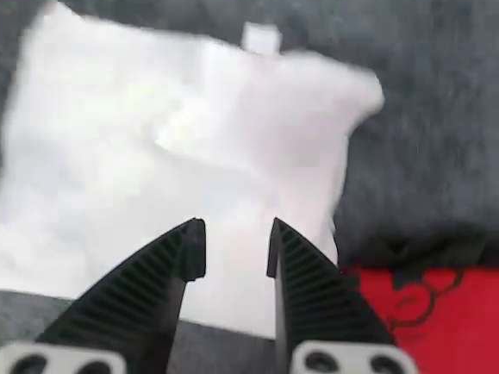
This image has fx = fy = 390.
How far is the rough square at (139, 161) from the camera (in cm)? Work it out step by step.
True span ≈ 17.7 cm
Opposite edges: (1, 138), (339, 194)
Apparent span = sqrt((339 - 1)^2 + (194 - 138)^2) = 343 px
Depth = focal length * true span / apparent span = 390 * 17.7 / 343 = 20.1 cm
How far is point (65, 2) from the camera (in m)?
0.18
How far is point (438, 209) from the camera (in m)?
0.22
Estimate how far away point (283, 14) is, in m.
0.19
